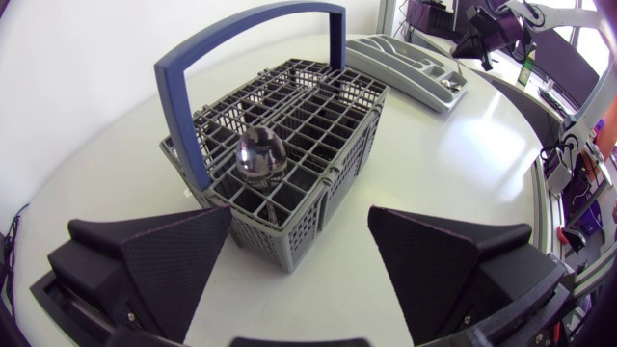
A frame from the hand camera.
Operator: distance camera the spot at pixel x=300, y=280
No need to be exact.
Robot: 202 mm.
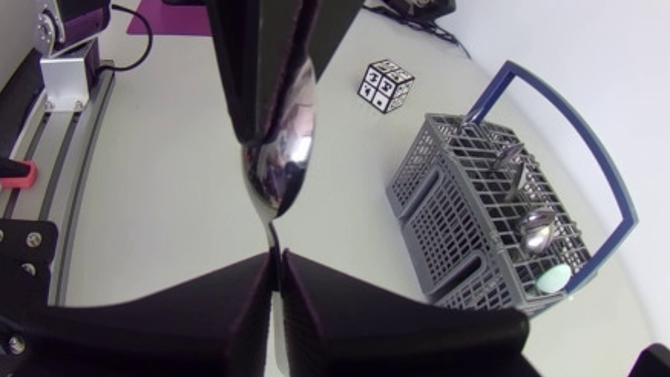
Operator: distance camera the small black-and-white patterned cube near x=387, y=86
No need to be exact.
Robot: 526 mm.
